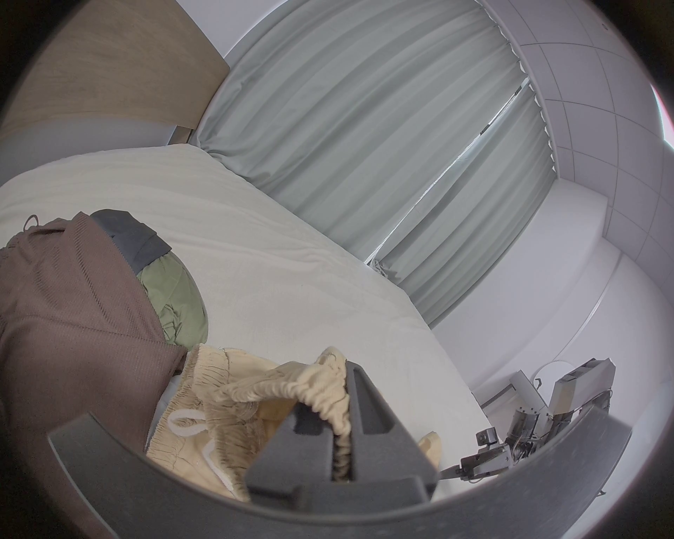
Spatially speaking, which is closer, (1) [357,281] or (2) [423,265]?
(1) [357,281]

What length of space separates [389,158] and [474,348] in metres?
2.108

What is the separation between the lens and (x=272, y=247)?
1.827ft

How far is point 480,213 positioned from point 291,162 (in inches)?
63.39

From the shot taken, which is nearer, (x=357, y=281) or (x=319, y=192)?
(x=357, y=281)

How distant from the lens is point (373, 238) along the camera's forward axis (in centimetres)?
131.3

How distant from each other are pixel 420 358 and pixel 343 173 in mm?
1066

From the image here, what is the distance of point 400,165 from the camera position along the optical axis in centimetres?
104.3

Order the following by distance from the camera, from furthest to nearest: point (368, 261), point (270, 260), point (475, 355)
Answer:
point (475, 355), point (368, 261), point (270, 260)

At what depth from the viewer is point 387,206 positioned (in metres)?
1.196

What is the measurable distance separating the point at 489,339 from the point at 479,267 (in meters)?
0.809

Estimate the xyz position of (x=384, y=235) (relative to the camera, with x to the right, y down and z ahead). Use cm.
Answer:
(35.2, -25.3, 131.7)

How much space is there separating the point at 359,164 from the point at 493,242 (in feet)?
5.323

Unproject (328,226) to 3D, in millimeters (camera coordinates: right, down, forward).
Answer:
(-60, -290, 1216)

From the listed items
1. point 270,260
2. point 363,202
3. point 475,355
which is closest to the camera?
point 270,260

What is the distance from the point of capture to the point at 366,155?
3.221ft

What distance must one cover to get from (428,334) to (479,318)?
3.850ft

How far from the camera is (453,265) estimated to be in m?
1.576

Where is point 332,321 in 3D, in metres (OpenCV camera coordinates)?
(-0.010, 0.138, 0.477)

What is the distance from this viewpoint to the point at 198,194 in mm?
451

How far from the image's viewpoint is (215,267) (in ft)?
1.061

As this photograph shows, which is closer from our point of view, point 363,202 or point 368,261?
point 363,202

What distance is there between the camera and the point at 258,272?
0.414 metres
